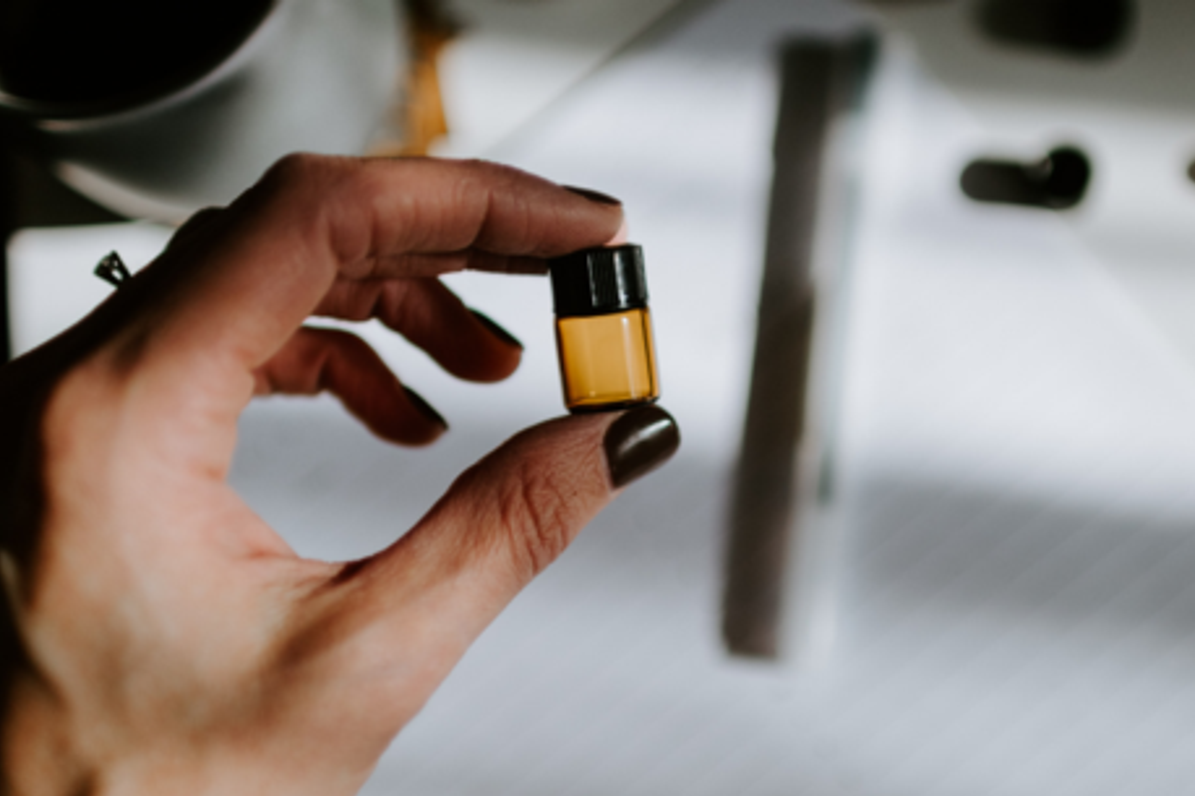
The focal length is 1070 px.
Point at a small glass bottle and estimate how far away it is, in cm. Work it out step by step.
Location: (604, 330)
Edges: (596, 249), (611, 408)
Apparent size = √((611 − 596)² + (408 − 249)²) = 160 px
Physical size ≈ 2.6 cm
Distance from the camera = focal length × physical size / apparent size = 1070 × 2.6 / 160 = 17.4 cm
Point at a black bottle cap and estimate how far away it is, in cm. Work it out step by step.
Location: (598, 280)
Edges: (557, 288), (645, 275)
Apparent size = √((645 − 557)² + (288 − 275)²) = 89 px
Physical size ≈ 1.4 cm
Distance from the camera = focal length × physical size / apparent size = 1070 × 1.4 / 89 = 16.8 cm
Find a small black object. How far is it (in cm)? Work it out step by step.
Location: (1031, 181)
Edges: (961, 183), (1091, 178)
Apparent size = √((1091 − 961)² + (183 − 178)²) = 130 px
Physical size ≈ 2.9 cm
Distance from the camera = focal length × physical size / apparent size = 1070 × 2.9 / 130 = 23.9 cm
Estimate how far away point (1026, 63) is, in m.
0.246
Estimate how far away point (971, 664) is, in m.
0.233
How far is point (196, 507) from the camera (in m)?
0.152
